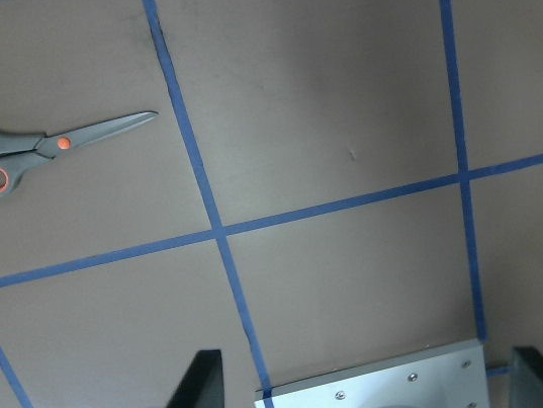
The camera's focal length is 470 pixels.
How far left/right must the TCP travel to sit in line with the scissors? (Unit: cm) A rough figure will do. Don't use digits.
Twenty-seven centimetres left
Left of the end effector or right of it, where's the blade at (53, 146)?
Left
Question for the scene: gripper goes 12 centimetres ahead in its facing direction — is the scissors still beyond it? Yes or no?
Yes
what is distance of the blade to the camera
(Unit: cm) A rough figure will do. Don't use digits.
Forty centimetres
